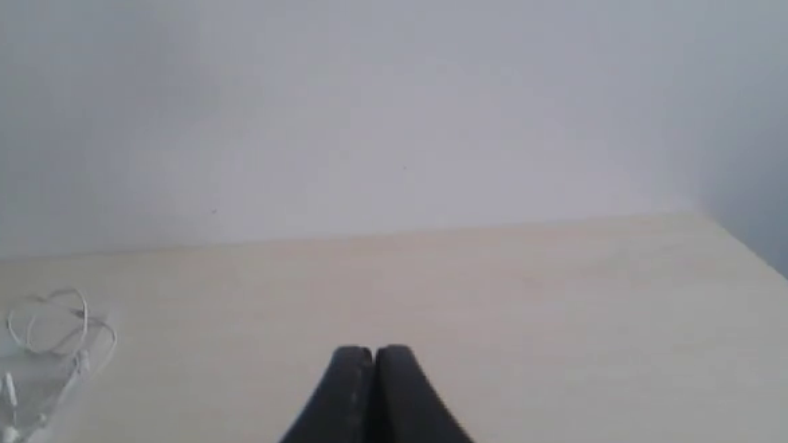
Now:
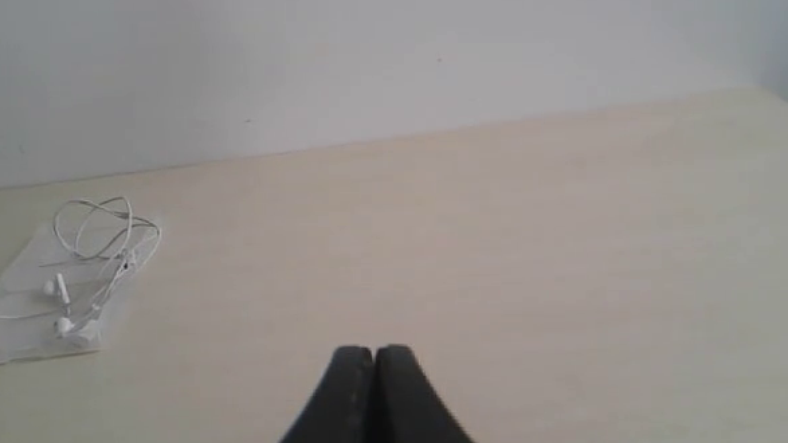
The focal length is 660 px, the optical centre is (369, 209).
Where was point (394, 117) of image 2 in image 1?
[357, 219]
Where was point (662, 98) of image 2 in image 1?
[610, 220]
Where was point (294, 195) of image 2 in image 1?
[254, 296]
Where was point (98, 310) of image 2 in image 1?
[46, 420]
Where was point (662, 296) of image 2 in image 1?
[601, 441]
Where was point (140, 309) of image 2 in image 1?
[89, 420]
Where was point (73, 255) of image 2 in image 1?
[24, 350]
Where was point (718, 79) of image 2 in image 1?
[663, 207]
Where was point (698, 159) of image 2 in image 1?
[641, 290]
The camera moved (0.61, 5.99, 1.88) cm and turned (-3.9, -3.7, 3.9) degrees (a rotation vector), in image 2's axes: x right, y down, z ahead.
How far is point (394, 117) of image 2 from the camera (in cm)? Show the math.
Same point in image 1: (357, 219)
Lens distortion: small
With the camera's turn undone = (357, 219) rotated by (3.9, 3.7, -3.9) degrees = (399, 173)
Disparity in y = 173 - 117 = 56 px
Pixels from centre = 173 - 209 = -36 px
Depth = (focal length * move down - pixels from centre * move ahead) / disparity = (660 * 5.99 - (-36) * 1.88) / 56 = (3953.4 - (-67.68)) / 56 = 4021.08 / 56 = 71.8 cm
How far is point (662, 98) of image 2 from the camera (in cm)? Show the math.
Same point in image 1: (610, 220)
Lens distortion: small
With the camera's turn undone = (610, 220) rotated by (3.9, 3.7, -3.9) degrees = (659, 156)
Disparity in y = 156 - 98 = 58 px
Pixels from centre = 156 - 209 = -53 px
Depth = (focal length * move down - pixels from centre * move ahead) / disparity = (660 * 5.99 - (-53) * 1.88) / 58 = (3953.4 - (-99.64)) / 58 = 4053.04 / 58 = 69.9 cm
